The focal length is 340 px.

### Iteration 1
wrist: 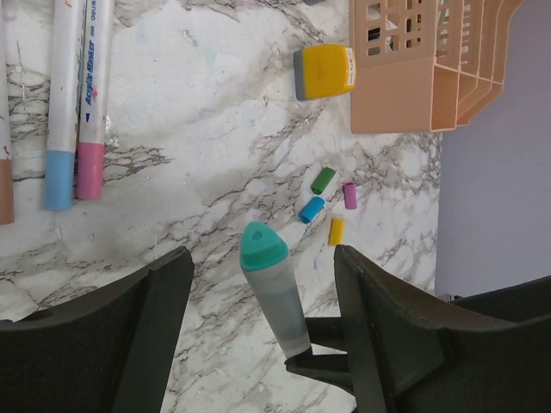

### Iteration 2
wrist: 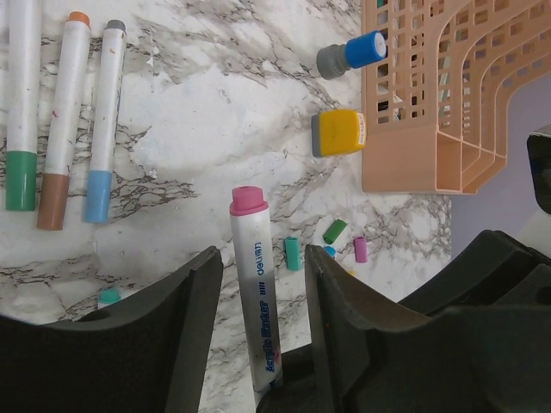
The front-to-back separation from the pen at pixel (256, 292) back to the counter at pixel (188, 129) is 13 cm.
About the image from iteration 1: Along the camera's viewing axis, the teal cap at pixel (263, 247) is 8 cm out.
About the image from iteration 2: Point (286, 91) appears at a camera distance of 32 cm.
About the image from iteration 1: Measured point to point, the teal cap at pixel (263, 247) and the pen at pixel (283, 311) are 3 cm apart.
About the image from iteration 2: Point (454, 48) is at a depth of 41 cm.
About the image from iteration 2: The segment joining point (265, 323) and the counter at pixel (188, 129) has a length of 17 cm.
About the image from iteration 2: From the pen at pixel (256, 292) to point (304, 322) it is 24 cm.
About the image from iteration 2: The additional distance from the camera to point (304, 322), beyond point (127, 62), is 13 cm.
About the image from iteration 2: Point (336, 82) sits 37 cm from the camera.
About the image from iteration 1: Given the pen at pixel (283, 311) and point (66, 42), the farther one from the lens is point (66, 42).
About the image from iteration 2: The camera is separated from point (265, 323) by 12 cm.
